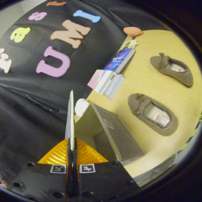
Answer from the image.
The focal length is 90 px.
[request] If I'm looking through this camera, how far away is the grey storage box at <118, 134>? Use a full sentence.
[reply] From the viewpoint of this photo, the grey storage box at <118, 134> is 23.4 cm away.
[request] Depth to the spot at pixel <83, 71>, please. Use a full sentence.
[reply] Relative to the camera, the spot at pixel <83, 71> sits at a depth of 83.8 cm.
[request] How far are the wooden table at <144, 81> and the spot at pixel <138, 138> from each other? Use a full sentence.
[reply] The straight-line distance between the wooden table at <144, 81> and the spot at pixel <138, 138> is 28.4 cm.
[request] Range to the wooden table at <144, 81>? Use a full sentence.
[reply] The camera is separated from the wooden table at <144, 81> by 40.4 cm.
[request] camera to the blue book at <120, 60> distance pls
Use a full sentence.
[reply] The camera is separated from the blue book at <120, 60> by 55.1 cm.
